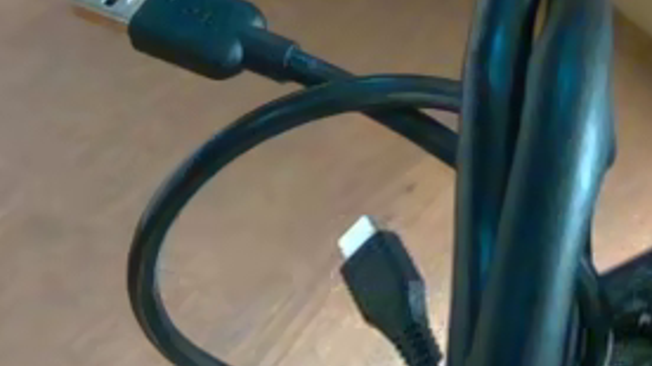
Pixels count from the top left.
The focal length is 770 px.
What's the distance to the spot at pixel (650,88) from the camera position? A rough figure will do. Answer in a sentence. Looking through the camera, the spot at pixel (650,88) is about 74 cm away.
Which is the more distant of the spot at pixel (305,336) and the spot at pixel (261,81)? Answer in a sentence. Checking the spot at pixel (305,336) against the spot at pixel (261,81), the farther from the camera turns out to be the spot at pixel (261,81).
Check if the spot at pixel (613,187) is closer to camera than the spot at pixel (282,157). Write 1 for yes and 0 for no. 0
From where this photo was taken, how far away is the spot at pixel (582,112)? A rough figure will do. Answer in a sentence. Relative to the camera, the spot at pixel (582,112) sits at a depth of 7 cm.
At what distance from the camera does the spot at pixel (90,199) appear? A rough figure will do. Tell me briefly. The depth of the spot at pixel (90,199) is 51 cm.
Estimate how far the spot at pixel (261,81) lies from the spot at pixel (282,157) in the physical scene. A rough figure will do. Answer in a sentence. The spot at pixel (282,157) and the spot at pixel (261,81) are 7 cm apart.
